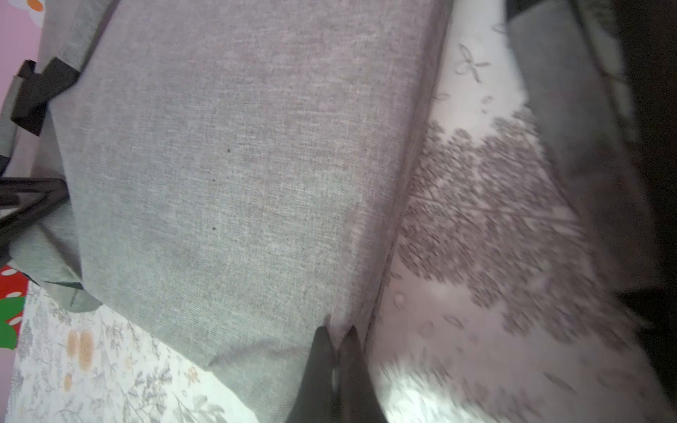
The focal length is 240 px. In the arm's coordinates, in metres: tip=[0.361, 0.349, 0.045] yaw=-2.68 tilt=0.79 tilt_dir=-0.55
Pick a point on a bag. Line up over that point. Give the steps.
Bag: at (238, 164)
Spot straight below the gripper: (363, 326)
Offset right in the image: about -0.042 m
Offset up in the image: about 0.072 m
Image right, in the arm's axes = (cos(yaw), sin(yaw)) = (cos(-2.68), sin(-2.68)) = (-0.895, -0.445)
Image up, in the arm's axes = (-sin(yaw), cos(yaw)) = (0.445, -0.895)
Move = offset right * image right + offset up * image up = -0.042 * (-0.895, -0.445) + 0.072 * (0.445, -0.895) = (0.070, -0.046) m
Goal = tip + move = (0.361, 0.349) + (0.070, -0.046) = (0.431, 0.303) m
Distance to move = sqrt(0.070^2 + (-0.046)^2) = 0.084 m
Lined up to begin with (within 0.02 m)? 0.084 >= 0.02, so no
